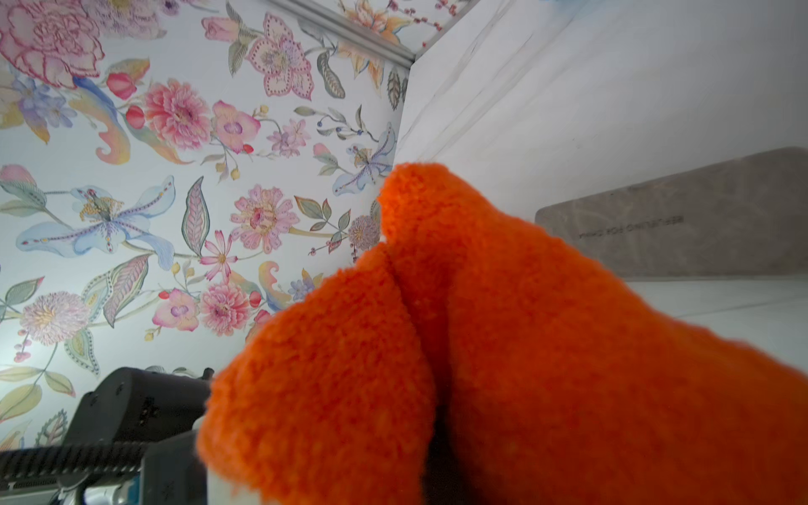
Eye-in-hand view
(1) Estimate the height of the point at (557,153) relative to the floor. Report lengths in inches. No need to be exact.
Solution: 0 in.
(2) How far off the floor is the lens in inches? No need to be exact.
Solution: 11 in.
